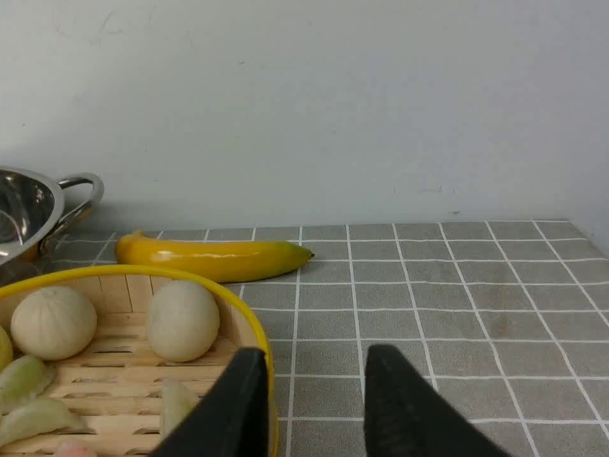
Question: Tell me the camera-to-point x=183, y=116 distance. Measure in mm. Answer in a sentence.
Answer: Looking through the camera, point x=183, y=116 is about 536 mm away.

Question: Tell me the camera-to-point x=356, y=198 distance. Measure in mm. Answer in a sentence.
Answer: Looking through the camera, point x=356, y=198 is about 581 mm away.

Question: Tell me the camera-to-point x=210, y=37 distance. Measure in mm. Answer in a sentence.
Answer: Looking through the camera, point x=210, y=37 is about 503 mm away.

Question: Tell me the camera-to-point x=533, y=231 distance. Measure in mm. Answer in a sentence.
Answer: Looking through the camera, point x=533, y=231 is about 566 mm away.

